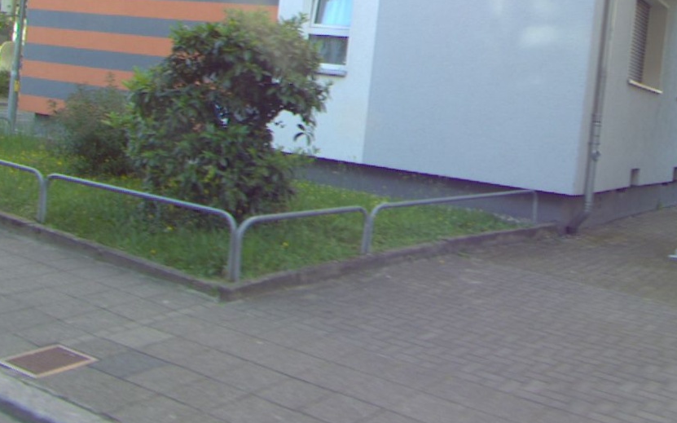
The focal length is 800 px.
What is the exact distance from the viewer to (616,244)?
9312 mm

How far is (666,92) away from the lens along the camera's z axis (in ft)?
41.4

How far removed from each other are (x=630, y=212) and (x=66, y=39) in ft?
31.5

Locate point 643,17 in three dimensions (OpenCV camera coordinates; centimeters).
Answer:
(478, -292, 1195)

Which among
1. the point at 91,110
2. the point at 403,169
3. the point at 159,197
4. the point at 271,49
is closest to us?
the point at 271,49

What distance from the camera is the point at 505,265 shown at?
7.41m

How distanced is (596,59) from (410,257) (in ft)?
12.3

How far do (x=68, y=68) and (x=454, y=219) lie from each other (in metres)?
8.21

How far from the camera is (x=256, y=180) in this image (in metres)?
6.90

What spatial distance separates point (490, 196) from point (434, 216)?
1.70 meters

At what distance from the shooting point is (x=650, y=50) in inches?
483

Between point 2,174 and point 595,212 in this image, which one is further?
point 595,212

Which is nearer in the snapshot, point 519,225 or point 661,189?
point 519,225

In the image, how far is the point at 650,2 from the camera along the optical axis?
11643 millimetres

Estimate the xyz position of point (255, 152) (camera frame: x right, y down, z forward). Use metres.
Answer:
(-0.69, -0.49, 6.96)

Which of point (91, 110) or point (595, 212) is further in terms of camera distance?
point (595, 212)

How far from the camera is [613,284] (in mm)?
6966

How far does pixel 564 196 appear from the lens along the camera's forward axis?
369 inches

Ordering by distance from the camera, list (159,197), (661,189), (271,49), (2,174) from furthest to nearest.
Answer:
(661,189), (2,174), (159,197), (271,49)

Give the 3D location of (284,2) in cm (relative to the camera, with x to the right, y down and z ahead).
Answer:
(-75, -285, 1132)

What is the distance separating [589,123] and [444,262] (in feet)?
10.4

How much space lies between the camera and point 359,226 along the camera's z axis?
24.9ft

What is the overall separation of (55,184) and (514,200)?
16.7ft
